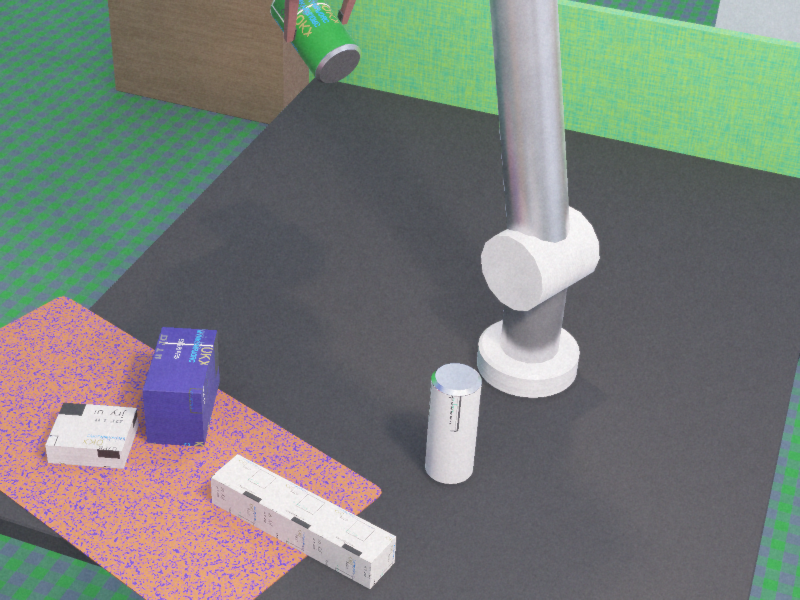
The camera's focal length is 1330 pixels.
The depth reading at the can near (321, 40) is 1.63 m.
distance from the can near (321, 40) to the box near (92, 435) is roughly 0.55 m
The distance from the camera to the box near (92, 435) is 1.45 m.
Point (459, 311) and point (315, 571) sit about 0.48 m from each other.
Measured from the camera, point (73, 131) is 3.92 m away.
